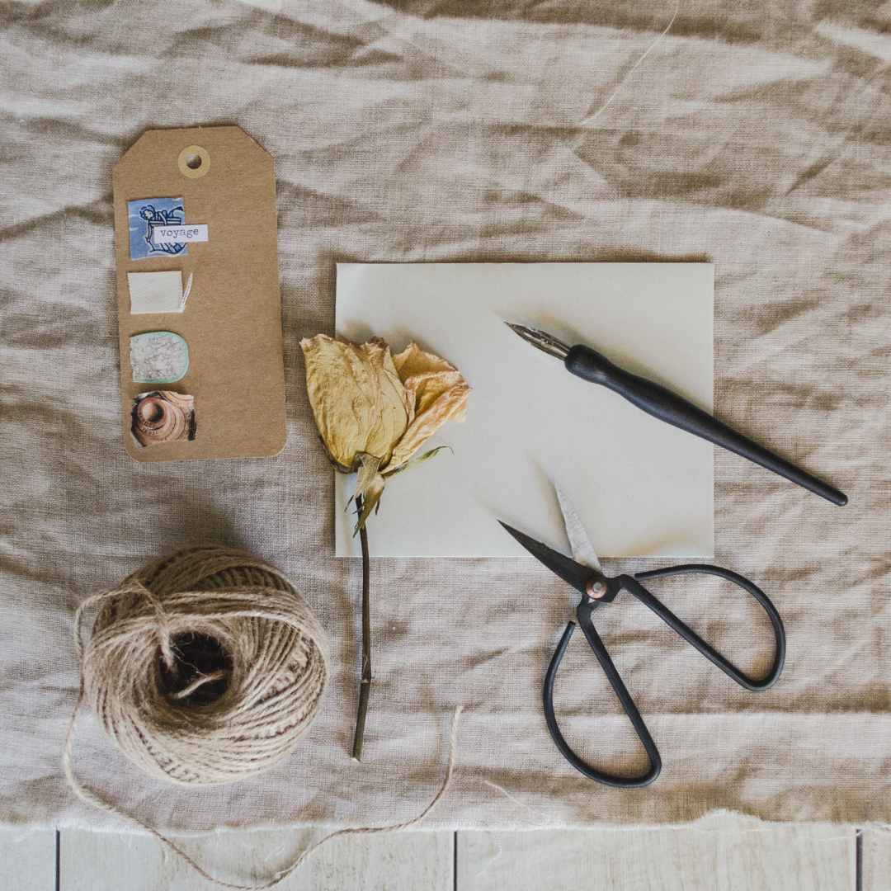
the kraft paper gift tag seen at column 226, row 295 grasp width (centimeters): 6.0
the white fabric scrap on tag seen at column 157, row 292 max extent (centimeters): 2.3
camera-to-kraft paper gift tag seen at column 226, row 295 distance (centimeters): 37.8
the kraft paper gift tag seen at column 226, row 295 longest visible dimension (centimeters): 12.4
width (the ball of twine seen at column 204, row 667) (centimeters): 8.2
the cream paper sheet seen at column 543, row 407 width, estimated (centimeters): 14.3
